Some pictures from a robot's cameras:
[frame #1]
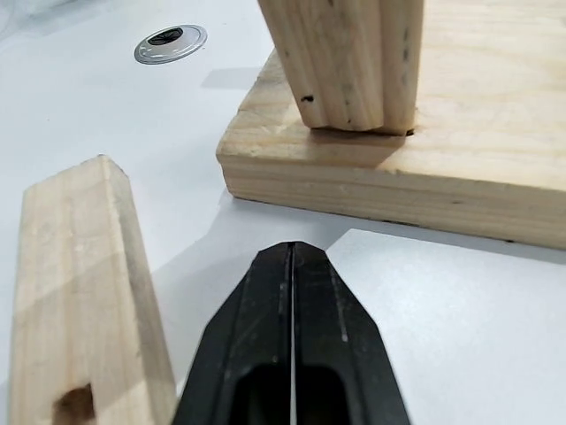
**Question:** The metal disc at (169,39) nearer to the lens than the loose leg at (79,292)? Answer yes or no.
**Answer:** no

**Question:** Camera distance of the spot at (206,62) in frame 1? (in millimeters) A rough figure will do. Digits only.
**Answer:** 194

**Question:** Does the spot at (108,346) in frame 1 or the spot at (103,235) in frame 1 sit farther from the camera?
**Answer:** spot at (103,235) in frame 1

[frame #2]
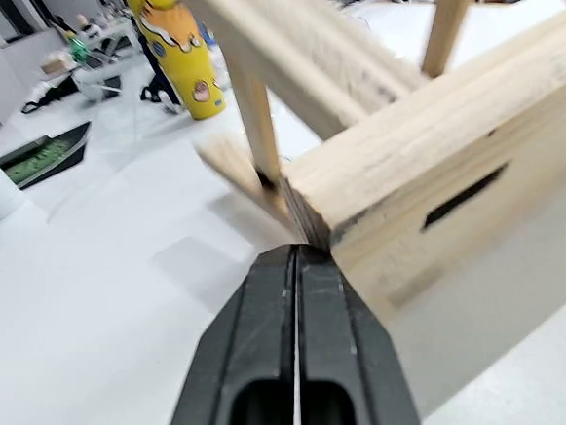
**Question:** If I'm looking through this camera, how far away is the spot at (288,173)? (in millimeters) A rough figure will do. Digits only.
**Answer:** 84

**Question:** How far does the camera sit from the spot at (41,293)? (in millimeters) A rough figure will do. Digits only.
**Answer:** 297

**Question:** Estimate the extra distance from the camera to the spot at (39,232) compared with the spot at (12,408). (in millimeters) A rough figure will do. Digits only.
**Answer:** 195

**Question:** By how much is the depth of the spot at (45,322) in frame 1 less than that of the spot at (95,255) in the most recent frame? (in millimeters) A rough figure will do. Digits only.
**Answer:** 237

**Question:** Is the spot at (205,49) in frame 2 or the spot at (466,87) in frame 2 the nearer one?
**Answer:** spot at (466,87) in frame 2

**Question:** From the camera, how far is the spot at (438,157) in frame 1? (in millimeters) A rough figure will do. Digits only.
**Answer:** 90

